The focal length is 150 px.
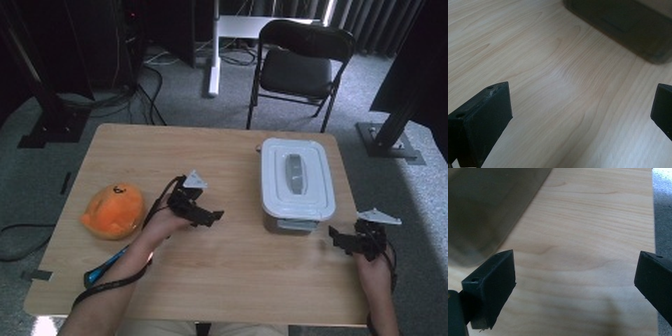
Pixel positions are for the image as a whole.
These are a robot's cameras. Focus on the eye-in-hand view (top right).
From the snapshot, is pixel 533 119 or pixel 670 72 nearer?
pixel 533 119

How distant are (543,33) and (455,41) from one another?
0.377ft

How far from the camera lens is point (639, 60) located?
0.202m

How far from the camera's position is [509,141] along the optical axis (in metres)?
0.143

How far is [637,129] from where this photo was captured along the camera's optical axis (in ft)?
0.502

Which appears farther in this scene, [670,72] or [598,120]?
[670,72]

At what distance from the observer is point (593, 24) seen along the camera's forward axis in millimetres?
236

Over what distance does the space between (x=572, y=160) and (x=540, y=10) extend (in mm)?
225

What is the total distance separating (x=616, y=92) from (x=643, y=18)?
158 mm

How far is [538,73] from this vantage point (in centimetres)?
18.3

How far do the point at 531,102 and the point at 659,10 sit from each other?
27.5 centimetres

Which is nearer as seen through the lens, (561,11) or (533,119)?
(533,119)

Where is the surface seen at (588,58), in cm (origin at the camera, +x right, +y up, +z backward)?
(3.8, 3.4, -20.0)

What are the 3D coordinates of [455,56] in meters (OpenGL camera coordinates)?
(-0.128, 0.034, -0.192)

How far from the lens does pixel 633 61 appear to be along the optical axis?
0.660 feet

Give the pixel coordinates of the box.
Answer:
(642, 28)

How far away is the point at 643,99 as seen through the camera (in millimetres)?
172

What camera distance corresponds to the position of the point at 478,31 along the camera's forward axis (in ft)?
0.711
